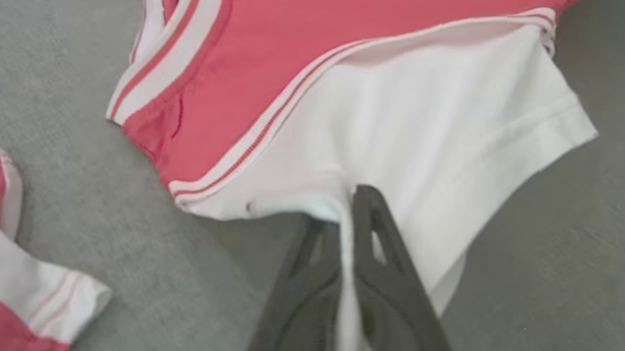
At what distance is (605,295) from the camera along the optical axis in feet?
0.682

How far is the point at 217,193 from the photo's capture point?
0.563ft

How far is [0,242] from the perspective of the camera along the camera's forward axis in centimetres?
17.8

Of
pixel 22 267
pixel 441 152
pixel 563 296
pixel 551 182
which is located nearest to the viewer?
pixel 441 152

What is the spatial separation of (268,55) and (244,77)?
1.6 cm

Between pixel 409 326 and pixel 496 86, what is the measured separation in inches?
3.69

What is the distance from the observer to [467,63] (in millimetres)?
148

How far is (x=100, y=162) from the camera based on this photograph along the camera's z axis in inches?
8.49

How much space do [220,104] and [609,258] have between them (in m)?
0.186

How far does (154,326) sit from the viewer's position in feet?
0.592

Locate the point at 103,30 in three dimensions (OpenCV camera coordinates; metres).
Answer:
(-0.110, -0.077, 0.266)

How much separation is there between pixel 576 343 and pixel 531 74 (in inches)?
4.60

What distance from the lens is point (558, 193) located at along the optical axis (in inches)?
9.07

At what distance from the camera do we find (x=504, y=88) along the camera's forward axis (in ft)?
0.464

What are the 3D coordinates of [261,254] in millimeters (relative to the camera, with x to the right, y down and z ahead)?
(-20, 31, 198)

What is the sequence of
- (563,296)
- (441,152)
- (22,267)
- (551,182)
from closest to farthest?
1. (441,152)
2. (22,267)
3. (563,296)
4. (551,182)

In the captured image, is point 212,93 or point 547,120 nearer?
point 547,120

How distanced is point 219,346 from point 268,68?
0.385ft

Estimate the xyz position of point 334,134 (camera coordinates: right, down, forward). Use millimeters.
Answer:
(6, -11, 135)

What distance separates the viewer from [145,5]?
269mm

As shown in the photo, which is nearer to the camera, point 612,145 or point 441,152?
point 441,152

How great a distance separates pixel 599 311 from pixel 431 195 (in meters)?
0.135

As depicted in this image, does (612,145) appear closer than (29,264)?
No
